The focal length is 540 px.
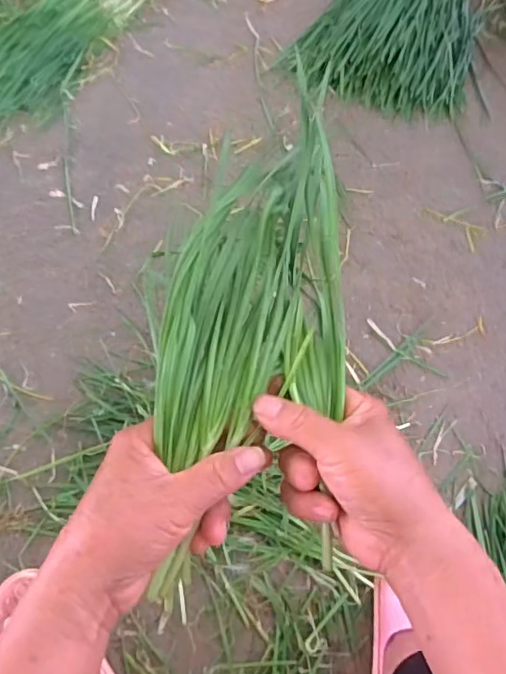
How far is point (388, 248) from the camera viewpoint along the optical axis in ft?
2.996

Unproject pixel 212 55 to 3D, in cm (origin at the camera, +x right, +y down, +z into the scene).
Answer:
(-8.4, -58.5, 109.8)

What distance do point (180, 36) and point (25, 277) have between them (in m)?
0.638

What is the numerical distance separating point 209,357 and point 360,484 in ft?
0.353

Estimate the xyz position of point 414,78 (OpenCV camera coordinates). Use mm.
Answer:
(318, -510, 1040)

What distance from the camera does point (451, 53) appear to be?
3.469 ft

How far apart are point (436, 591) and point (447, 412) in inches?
22.27

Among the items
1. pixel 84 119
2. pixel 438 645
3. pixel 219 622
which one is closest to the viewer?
pixel 438 645

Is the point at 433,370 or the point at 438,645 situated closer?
the point at 438,645

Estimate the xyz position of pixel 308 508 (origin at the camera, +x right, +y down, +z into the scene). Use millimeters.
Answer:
(31, 95, 301)

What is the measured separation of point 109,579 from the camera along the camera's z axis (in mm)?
263

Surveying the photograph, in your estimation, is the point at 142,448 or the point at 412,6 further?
the point at 412,6

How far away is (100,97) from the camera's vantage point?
1.031m

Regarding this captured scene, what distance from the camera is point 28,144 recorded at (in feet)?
3.221

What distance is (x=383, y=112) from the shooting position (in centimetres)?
103.7

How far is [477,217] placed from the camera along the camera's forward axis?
3.073 feet

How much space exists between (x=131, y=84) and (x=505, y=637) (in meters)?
1.086

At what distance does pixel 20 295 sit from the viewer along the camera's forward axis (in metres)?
0.852

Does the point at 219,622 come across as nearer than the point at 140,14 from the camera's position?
Yes

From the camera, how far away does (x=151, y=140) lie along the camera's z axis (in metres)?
0.996

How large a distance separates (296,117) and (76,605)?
95.7cm

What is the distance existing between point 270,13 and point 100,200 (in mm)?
609

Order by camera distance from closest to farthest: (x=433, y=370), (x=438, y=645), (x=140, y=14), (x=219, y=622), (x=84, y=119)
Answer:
1. (x=438, y=645)
2. (x=219, y=622)
3. (x=433, y=370)
4. (x=84, y=119)
5. (x=140, y=14)
